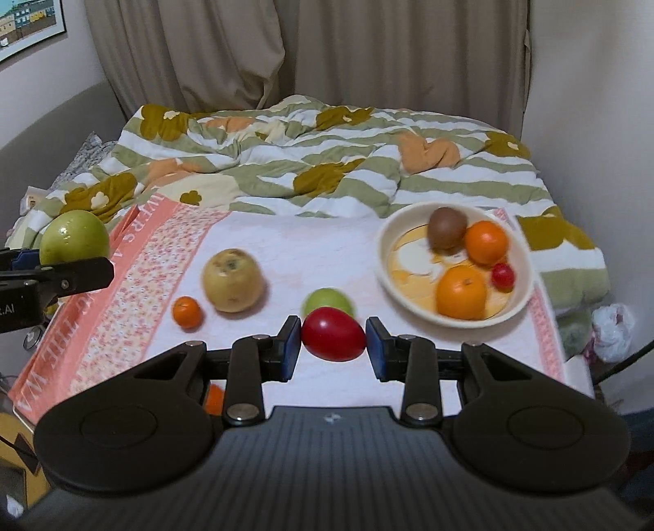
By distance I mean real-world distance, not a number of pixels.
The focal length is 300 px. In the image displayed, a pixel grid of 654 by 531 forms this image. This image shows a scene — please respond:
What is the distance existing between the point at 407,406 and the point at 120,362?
1.206 feet

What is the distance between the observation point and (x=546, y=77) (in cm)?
81.2

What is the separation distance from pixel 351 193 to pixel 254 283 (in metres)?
0.441

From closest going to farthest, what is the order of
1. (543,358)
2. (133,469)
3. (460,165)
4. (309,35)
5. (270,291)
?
(133,469) < (543,358) < (270,291) < (460,165) < (309,35)

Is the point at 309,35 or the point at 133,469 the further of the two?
the point at 309,35

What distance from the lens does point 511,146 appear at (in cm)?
93.6

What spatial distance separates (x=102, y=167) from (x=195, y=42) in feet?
2.315

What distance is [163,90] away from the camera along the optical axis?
4.148ft

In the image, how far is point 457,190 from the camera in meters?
0.783

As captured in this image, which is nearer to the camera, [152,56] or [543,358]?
[543,358]

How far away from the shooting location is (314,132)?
109.7cm

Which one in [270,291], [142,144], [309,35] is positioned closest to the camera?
[270,291]

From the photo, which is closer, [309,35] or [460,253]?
[460,253]

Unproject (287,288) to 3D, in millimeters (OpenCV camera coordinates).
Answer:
(-51, 44, 357)

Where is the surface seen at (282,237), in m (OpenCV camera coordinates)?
(-0.067, -0.020, 0.422)

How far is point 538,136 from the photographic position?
0.979 meters

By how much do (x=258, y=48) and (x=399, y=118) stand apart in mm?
674

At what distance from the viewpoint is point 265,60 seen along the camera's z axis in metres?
1.100

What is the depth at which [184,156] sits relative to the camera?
3.131 ft

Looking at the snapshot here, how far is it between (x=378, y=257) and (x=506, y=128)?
131.5 centimetres

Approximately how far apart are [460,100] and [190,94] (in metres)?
1.319

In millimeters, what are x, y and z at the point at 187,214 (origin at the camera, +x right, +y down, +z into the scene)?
(-256, -66, 502)

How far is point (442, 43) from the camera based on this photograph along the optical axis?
104.6 cm
